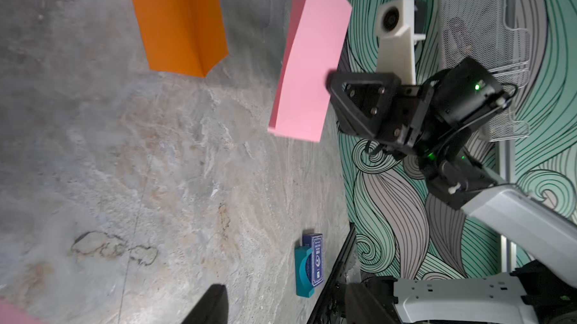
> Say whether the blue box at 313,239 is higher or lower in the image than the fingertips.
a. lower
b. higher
b
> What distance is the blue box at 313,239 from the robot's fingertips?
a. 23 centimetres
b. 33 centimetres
b
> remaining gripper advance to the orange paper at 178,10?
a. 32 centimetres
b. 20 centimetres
b
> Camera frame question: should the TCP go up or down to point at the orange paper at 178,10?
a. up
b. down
a
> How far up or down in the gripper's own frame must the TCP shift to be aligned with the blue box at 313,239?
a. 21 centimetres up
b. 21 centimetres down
b
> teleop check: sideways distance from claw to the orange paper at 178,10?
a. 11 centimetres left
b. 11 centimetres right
a
